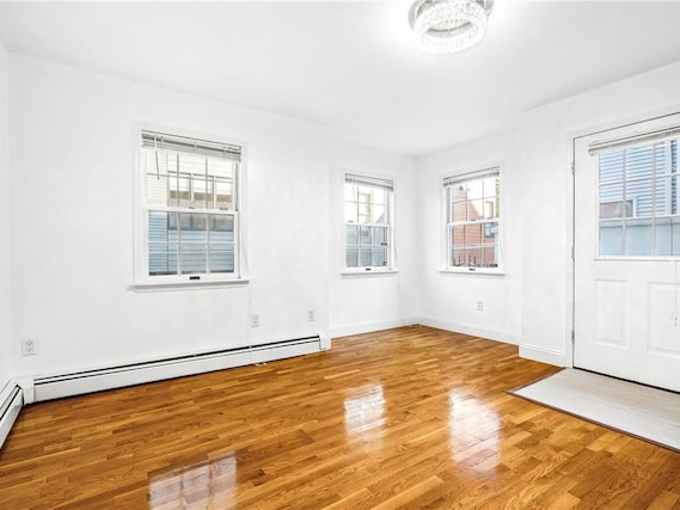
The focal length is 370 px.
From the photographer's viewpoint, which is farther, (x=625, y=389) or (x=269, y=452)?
(x=625, y=389)

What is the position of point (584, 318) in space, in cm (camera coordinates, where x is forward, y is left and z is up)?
(339, -225, -58)

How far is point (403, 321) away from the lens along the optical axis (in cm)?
551

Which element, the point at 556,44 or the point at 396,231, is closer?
the point at 556,44

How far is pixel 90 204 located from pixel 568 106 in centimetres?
431

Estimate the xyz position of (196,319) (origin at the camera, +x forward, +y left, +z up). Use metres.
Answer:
(3.47, 1.34, -0.60)

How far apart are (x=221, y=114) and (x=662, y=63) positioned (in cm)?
373

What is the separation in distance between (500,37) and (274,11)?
4.90 ft

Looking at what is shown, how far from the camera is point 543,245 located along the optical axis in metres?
3.70

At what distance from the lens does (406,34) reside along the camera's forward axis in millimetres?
2468

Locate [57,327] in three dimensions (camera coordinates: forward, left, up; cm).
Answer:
(287, 217, -56)

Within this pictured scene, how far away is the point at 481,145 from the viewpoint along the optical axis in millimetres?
4779

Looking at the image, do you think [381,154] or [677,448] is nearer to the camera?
[677,448]

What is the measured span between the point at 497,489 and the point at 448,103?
323 cm

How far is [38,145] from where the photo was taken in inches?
111

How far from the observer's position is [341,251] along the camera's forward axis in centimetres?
490

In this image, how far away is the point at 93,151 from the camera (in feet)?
9.89

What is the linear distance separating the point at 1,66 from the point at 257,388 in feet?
9.71

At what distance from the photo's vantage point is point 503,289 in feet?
14.9

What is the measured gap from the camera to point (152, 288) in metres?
3.25

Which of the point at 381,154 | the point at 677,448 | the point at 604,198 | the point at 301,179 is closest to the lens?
the point at 677,448

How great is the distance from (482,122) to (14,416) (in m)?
4.84

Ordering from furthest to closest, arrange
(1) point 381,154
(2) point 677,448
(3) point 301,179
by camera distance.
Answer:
(1) point 381,154, (3) point 301,179, (2) point 677,448
